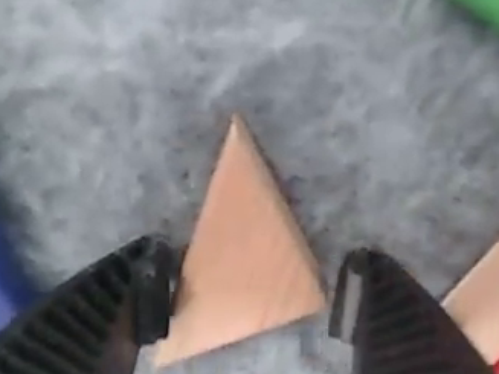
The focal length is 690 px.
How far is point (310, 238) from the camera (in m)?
0.117
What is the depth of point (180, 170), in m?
0.111
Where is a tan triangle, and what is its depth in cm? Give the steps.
Pixel: (252, 267)
Opposite edges: (192, 238), (316, 276)
Size in pixels = sqrt((316 - 192)^2 + (276 - 238)^2) = 130 px
Physical size: about 2.1 cm
Depth = focal length * physical size / size in pixels = 690 * 2.1 / 130 = 11.1 cm
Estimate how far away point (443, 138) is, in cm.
10.8
